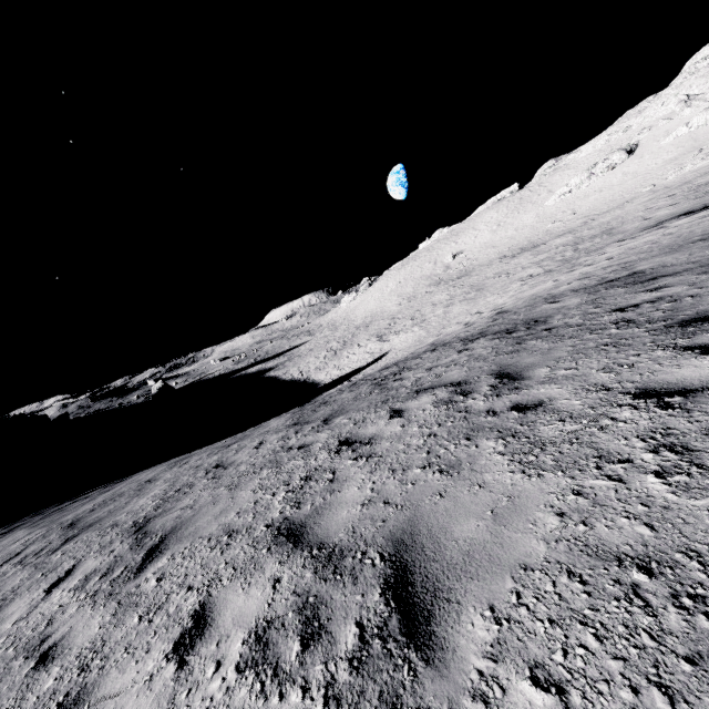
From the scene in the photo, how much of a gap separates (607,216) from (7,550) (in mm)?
53620

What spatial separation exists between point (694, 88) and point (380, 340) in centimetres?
5857

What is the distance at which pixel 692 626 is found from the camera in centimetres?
163

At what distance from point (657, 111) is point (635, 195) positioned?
26.9 metres

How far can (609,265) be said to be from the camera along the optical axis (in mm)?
13570

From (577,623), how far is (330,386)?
1389 inches

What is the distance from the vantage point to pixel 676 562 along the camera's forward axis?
1.93 meters

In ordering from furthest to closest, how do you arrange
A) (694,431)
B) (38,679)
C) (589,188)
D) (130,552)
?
1. (589,188)
2. (130,552)
3. (38,679)
4. (694,431)

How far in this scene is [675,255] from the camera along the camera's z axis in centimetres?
955

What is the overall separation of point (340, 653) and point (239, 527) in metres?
2.67

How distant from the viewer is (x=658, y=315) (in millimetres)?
5574

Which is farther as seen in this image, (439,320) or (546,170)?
(546,170)

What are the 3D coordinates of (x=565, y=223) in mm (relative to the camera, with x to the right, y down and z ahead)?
(30231, -18805, 50781)

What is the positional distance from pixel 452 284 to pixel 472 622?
56187 millimetres

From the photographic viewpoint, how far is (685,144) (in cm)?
4359

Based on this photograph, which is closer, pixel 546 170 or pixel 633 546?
pixel 633 546

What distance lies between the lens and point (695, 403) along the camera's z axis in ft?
10.2

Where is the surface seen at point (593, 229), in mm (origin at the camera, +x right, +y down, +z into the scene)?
(25254, -13184, 37500)

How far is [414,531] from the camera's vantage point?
9.95 ft

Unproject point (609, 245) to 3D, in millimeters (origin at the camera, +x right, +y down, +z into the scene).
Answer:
(16128, -6892, 22391)

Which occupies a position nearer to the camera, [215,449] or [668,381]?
[668,381]

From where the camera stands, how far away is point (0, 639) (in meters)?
4.41

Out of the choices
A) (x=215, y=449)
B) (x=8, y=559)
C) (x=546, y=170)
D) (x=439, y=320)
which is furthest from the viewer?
(x=546, y=170)
